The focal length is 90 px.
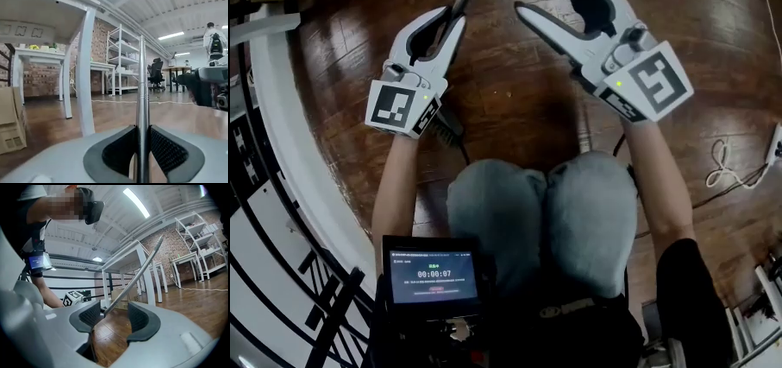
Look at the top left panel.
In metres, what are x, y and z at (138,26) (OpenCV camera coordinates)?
(0.754, -2.381, 2.650)

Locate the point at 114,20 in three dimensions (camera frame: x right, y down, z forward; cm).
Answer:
(-10.8, -234.0, 251.0)

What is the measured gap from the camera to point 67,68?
2.464ft

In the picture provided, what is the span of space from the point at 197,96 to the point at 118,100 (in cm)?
136.3

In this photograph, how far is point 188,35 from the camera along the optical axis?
2.626 m

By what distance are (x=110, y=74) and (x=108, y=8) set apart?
1889 mm

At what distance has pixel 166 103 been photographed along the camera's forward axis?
1.030 meters

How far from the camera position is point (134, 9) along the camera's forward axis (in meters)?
2.227

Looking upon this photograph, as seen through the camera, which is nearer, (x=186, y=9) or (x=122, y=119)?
(x=122, y=119)

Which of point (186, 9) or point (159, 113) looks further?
point (186, 9)

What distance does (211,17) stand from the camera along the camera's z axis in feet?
4.247

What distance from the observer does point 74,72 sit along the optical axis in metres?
2.017

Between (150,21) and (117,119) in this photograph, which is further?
(150,21)

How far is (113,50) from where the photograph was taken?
260.4 cm

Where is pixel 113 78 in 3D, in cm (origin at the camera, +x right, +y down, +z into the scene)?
(-1.2, -31.3, 207.8)

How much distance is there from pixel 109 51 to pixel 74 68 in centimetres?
115.7

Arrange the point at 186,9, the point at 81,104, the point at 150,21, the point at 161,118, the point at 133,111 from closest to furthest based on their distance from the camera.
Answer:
1. the point at 81,104
2. the point at 161,118
3. the point at 133,111
4. the point at 186,9
5. the point at 150,21

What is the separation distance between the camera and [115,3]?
1826 millimetres

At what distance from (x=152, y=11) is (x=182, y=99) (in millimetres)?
3098

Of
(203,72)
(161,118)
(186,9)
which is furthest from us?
(186,9)

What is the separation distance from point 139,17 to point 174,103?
3.336 metres

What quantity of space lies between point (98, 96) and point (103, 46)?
4.732 ft

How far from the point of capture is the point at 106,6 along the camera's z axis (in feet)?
6.097
